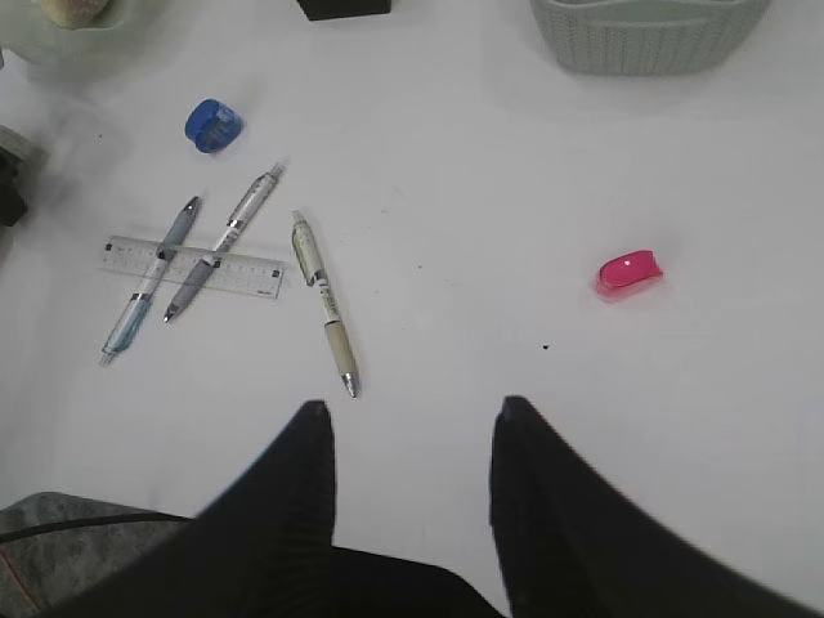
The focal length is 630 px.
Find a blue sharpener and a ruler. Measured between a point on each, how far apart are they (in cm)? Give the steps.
Blue sharpener: at (213, 125), depth ≈ 49.0 cm
Ruler: at (195, 267), depth ≈ 48.6 cm
Difference in the image plane ≈ 11.0 cm
Depth difference = 49.0 - 48.6 = 0.4 cm
Straight-line distance = √(difference in the image plane² + depth difference²) = √(11.0² + 0.4²) = 11.0 cm
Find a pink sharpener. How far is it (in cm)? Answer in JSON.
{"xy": [630, 273], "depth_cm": 37.8}
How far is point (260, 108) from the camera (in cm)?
51.8
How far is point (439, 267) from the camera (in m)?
0.45
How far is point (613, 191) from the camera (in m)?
0.43
